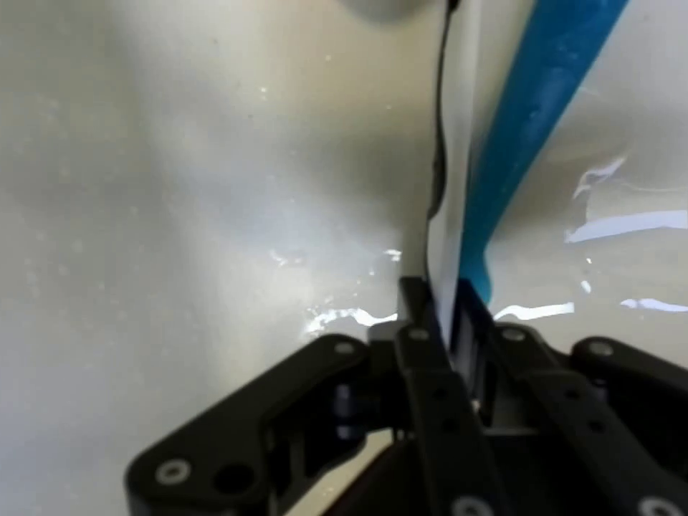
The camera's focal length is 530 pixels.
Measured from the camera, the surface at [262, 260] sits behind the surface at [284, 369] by 7.5 cm.
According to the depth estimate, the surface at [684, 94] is 15.2 cm from the camera.
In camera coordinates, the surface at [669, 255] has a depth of 17.2 cm.
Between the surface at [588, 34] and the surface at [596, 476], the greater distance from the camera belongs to the surface at [588, 34].
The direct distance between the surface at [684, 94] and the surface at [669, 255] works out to 5.1 cm.
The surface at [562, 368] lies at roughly 10.7 cm from the camera.
